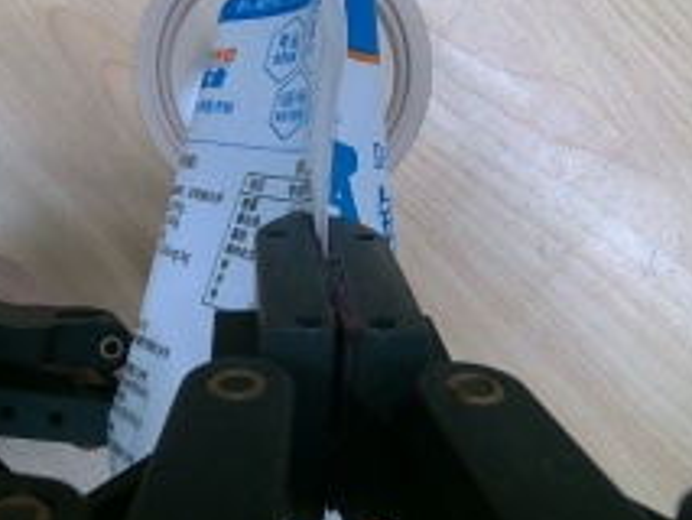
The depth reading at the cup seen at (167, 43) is 18.2 cm.
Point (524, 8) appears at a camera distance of 29.0 cm.
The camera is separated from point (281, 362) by 8.2 cm.
